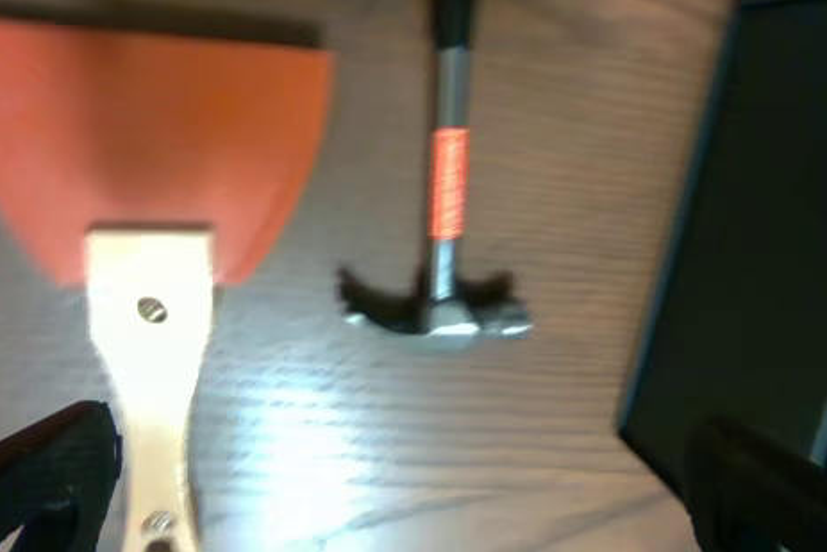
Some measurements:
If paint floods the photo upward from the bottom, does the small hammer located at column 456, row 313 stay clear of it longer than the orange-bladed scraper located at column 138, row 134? no
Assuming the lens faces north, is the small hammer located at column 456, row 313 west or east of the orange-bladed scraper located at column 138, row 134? east
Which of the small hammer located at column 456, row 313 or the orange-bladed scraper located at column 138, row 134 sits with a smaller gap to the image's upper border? the orange-bladed scraper
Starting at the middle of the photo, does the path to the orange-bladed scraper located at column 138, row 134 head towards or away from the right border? away from
